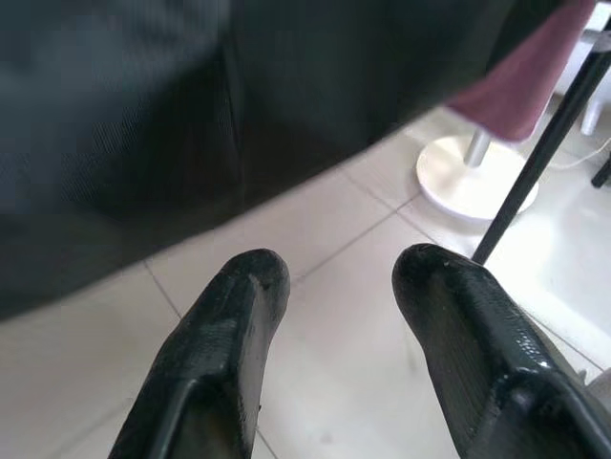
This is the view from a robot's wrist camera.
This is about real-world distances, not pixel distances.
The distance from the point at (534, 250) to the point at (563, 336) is 21 cm.
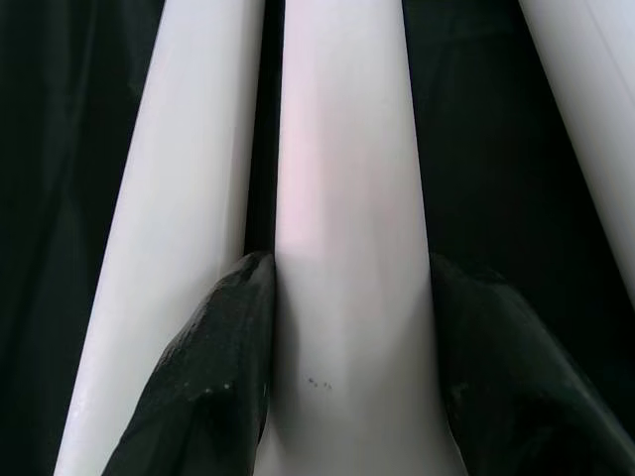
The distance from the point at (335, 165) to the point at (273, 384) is 5 cm.
